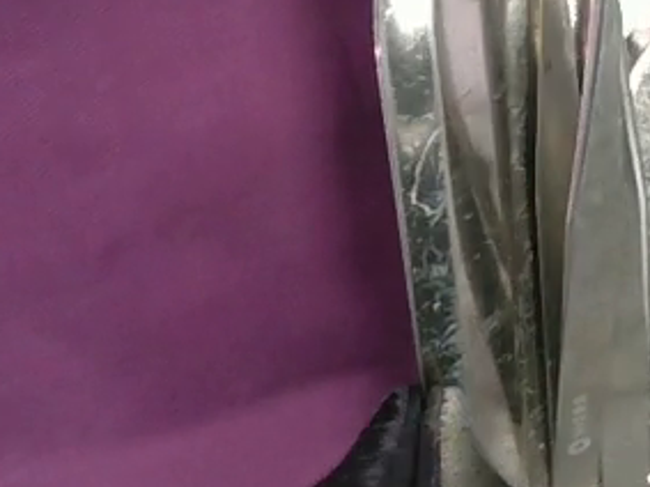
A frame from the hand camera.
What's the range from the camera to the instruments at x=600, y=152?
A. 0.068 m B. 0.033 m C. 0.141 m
C. 0.141 m
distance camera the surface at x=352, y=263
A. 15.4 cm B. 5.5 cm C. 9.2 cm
A. 15.4 cm
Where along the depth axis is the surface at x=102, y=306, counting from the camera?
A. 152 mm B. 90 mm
A. 152 mm
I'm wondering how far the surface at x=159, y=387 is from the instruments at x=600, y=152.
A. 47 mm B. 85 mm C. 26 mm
B. 85 mm
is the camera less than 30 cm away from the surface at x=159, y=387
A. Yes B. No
A. Yes
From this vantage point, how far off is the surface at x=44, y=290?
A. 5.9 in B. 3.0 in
A. 5.9 in
